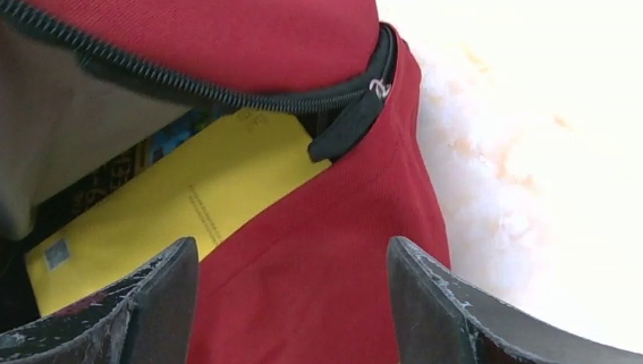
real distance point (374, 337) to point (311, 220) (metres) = 0.062
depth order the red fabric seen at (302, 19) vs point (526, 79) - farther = point (526, 79)
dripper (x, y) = not in frame
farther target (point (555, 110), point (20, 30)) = point (555, 110)
